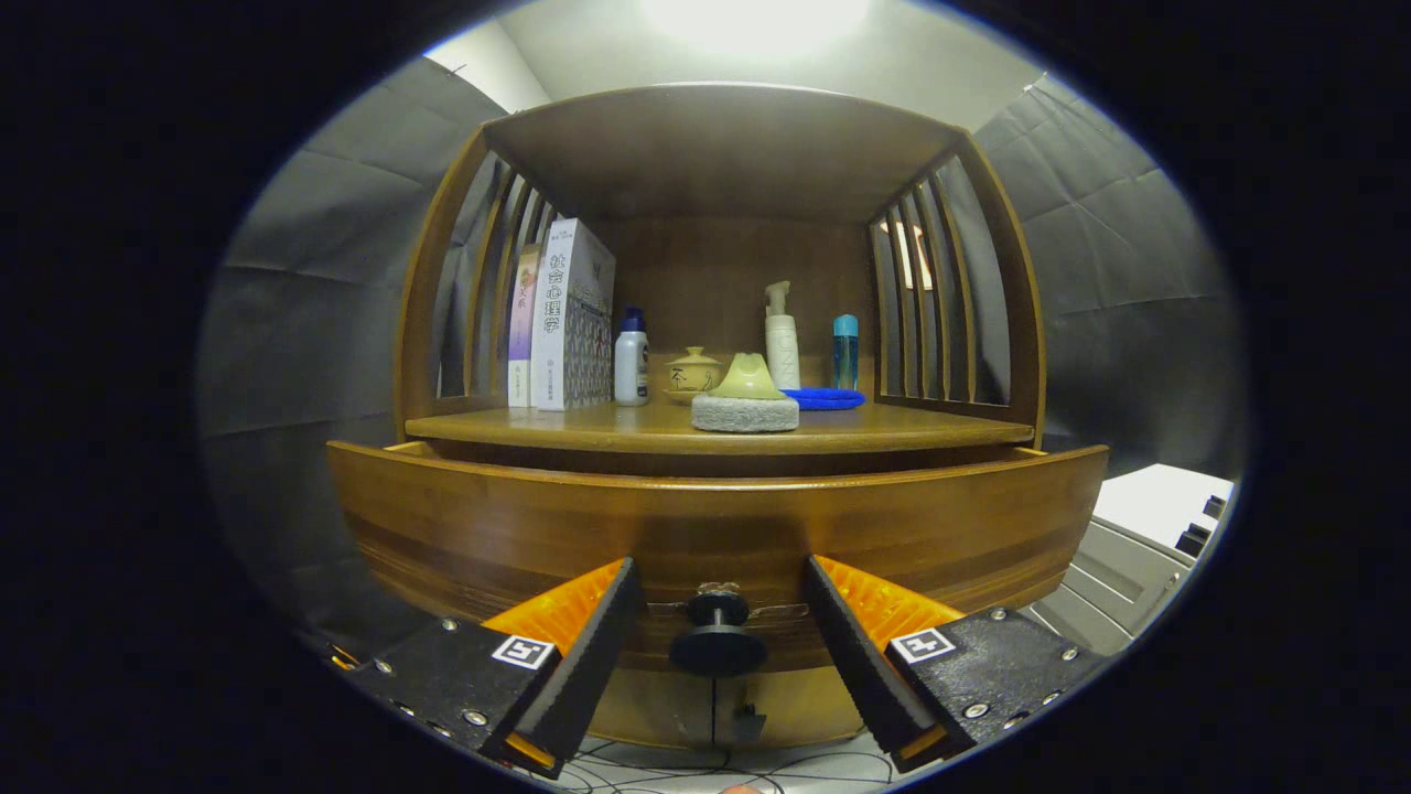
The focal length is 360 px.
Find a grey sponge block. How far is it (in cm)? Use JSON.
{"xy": [728, 415], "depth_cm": 23.8}
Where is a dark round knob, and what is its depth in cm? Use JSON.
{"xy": [718, 652], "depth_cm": 10.5}
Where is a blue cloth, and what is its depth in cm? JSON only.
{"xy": [816, 398], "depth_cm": 41.5}
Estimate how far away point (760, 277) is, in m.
0.568
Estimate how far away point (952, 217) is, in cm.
30.3
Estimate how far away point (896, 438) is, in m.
0.229
